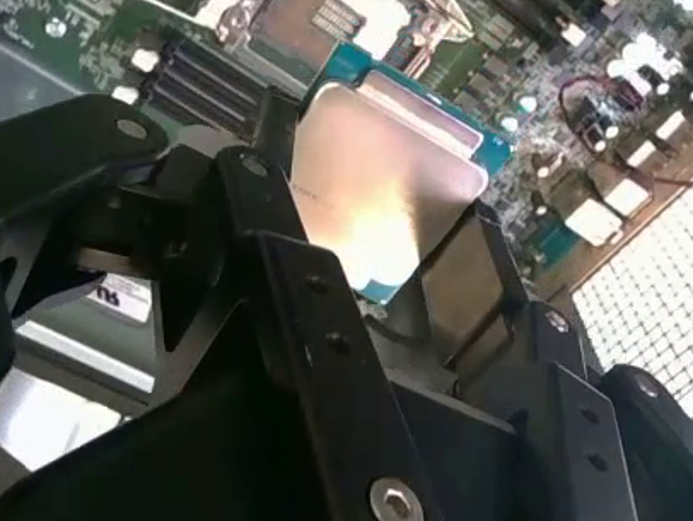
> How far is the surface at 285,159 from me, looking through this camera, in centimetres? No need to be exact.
It's roughly 12 cm from the lens.
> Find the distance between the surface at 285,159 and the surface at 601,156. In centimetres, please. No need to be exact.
It's about 24 cm.
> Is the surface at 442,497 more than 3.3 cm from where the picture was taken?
yes
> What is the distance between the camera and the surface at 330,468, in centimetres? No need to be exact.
About 6 cm from the camera.
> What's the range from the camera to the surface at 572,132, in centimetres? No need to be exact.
31 cm from the camera.
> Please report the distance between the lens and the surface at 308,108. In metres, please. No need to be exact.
The camera is 0.13 m from the surface at 308,108.
